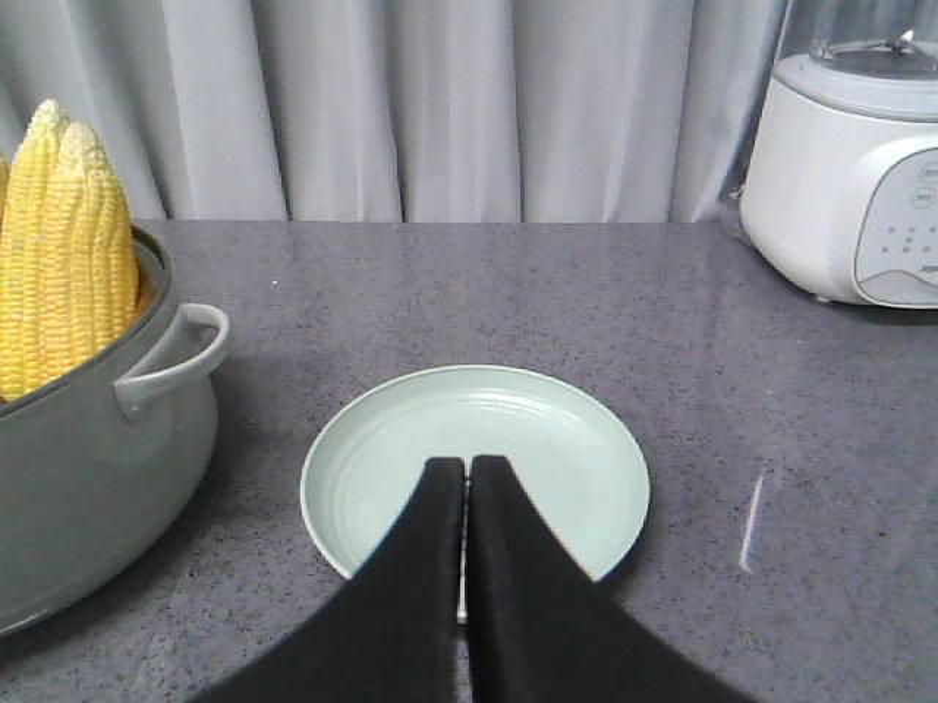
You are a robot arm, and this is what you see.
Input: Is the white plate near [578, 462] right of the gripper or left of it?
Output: right
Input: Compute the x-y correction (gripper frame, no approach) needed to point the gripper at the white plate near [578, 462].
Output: 7.0 centimeters to the right / 16.4 centimeters down
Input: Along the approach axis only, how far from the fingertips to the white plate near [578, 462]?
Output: 28.1 centimeters
